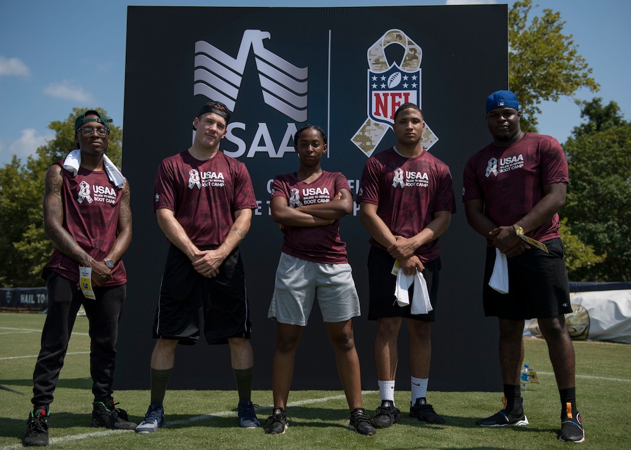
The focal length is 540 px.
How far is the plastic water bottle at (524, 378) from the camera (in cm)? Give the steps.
Edge pixels: (525, 363), (523, 391)
Actual span: about 23.5 cm
Apparent span = sqrt((525 - 523)^2 + (391 - 363)^2) = 28 px
Depth = focal length * actual span / apparent span = 540 * 23.5 / 28 = 453.2 cm
